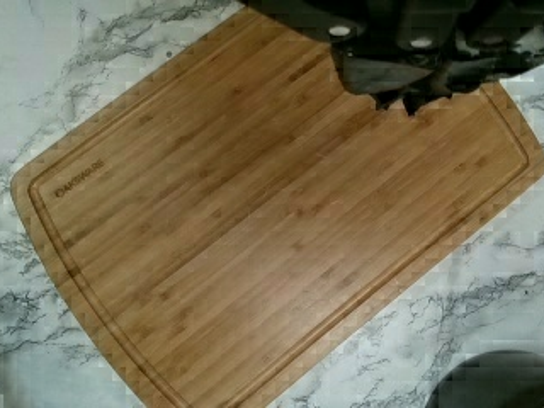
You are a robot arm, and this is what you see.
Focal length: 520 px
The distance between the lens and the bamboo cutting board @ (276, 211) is 462 mm.
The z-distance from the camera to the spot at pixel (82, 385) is 457 mm.
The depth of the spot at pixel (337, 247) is 454 mm.
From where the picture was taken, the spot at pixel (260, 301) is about 450 mm away.
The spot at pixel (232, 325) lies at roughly 449 mm from the camera.
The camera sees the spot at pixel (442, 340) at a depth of 448 mm.
